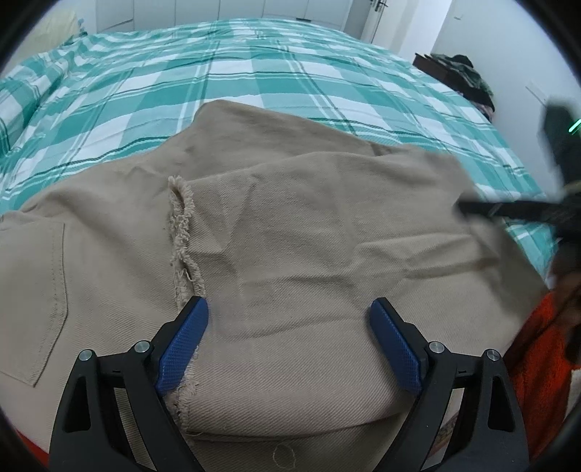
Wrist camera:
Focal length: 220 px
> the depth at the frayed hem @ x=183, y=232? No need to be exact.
0.11m
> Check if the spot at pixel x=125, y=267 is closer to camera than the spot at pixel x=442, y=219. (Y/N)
Y
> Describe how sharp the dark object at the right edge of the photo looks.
Blurry and smeared
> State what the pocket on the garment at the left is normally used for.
It is normally used for carrying small personal items.
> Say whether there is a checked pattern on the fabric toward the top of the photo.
Yes, there is.
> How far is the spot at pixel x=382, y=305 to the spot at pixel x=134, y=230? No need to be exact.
0.15m
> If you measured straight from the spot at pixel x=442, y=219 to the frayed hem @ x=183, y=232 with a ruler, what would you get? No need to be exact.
0.18m
